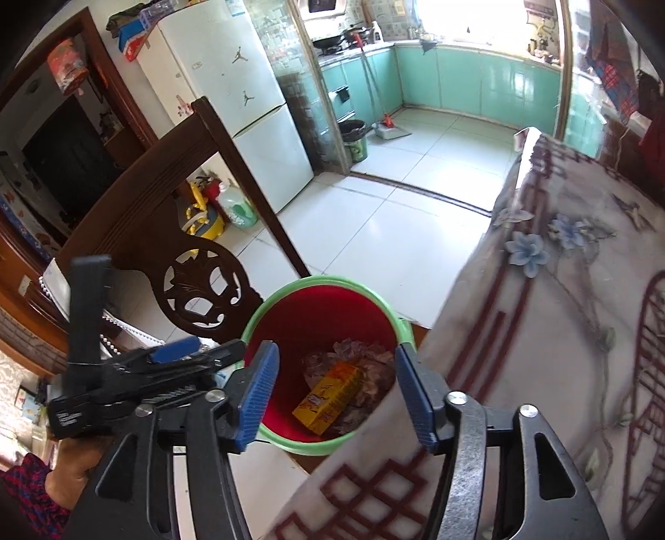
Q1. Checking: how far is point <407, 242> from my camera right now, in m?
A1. 1.221

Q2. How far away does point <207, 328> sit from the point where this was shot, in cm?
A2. 43.1

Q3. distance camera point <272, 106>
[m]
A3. 1.203

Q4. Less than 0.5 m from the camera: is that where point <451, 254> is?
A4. No.

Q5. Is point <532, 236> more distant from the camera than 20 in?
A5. No.

